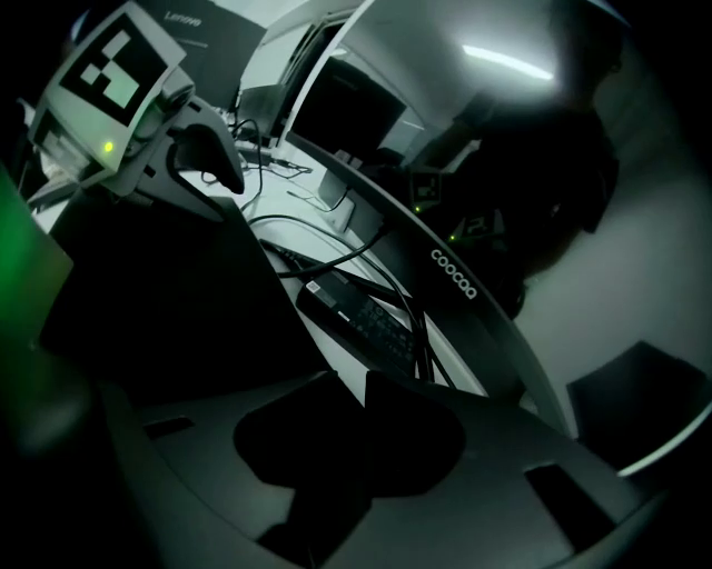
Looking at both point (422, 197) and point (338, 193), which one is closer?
point (422, 197)

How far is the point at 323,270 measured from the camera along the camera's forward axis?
0.168 m

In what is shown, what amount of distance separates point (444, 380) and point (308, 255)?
237 millimetres

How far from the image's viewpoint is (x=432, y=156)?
0.100m

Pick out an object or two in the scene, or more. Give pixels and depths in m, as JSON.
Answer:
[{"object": "power brick", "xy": [363, 317], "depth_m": 0.157}, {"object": "white desk", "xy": [350, 372], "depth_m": 0.143}]

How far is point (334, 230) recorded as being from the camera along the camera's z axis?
0.291 meters

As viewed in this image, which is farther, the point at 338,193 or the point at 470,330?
the point at 338,193

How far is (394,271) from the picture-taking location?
25.8 centimetres

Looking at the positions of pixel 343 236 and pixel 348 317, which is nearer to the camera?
pixel 348 317

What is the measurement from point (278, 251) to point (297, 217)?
4.37 inches

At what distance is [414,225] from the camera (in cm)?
12.1

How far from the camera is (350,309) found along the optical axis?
15.5 cm

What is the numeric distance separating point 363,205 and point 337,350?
0.739ft

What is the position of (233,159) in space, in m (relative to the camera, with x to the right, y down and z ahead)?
(-0.122, -0.129, 0.122)

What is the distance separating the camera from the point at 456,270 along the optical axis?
108 mm

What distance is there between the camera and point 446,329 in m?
0.219

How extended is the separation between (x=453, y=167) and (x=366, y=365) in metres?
0.180

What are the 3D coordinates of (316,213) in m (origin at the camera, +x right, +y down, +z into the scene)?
(-0.073, -0.140, 0.299)
